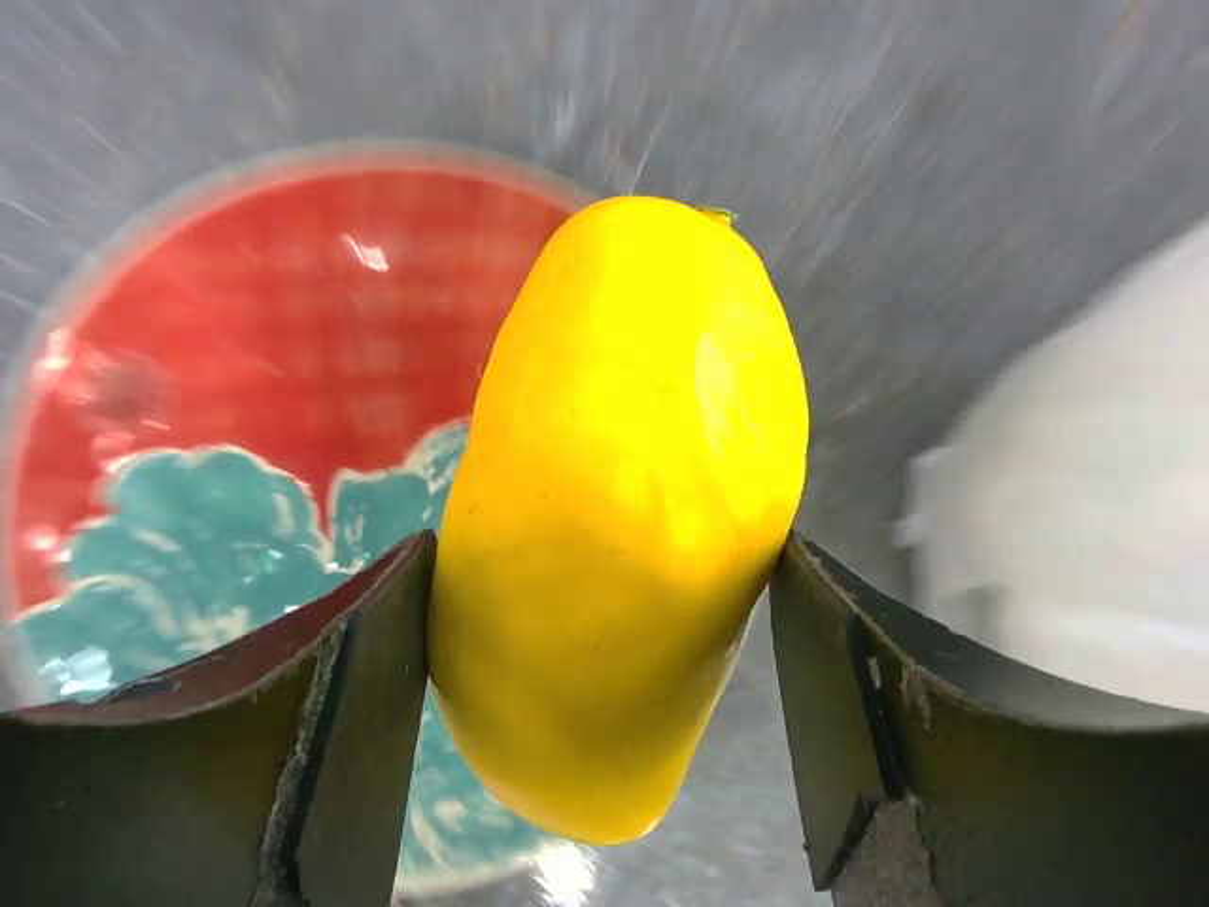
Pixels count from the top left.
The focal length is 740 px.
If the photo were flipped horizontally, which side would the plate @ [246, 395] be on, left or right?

Right.

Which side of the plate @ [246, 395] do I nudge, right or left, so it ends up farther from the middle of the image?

Right.

